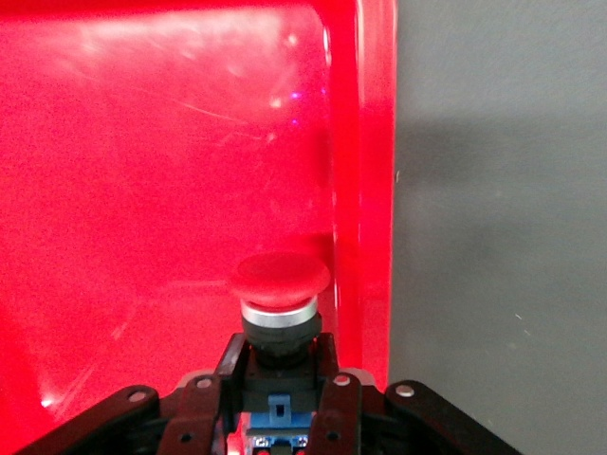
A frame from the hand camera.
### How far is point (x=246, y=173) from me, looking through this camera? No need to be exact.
About 184mm.

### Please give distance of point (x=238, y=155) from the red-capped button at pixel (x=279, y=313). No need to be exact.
They're about 83mm apart.

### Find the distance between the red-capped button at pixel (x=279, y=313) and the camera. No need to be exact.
It's 138mm away.

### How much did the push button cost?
I can't tell the button's price from the photo.

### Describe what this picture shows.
A black gripper holds a push button with a red mushroom-shaped cap, a silver ring and a blue part below, over a shiny red tray on a grey surface.

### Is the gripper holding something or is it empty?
The gripper is holding something between its jaws.

